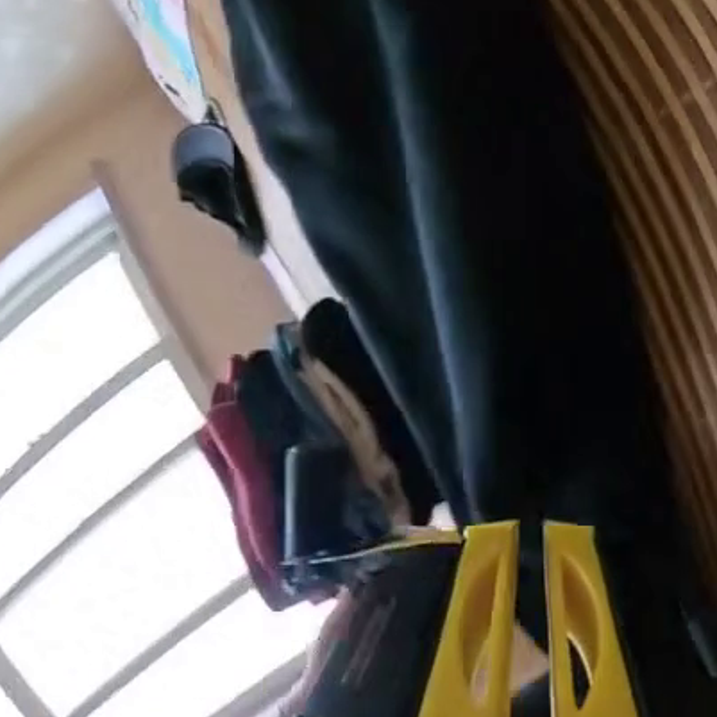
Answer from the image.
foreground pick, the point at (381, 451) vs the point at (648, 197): The point at (648, 197).
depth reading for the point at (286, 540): 58.2 centimeters.
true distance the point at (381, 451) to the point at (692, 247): 53.3 centimeters.
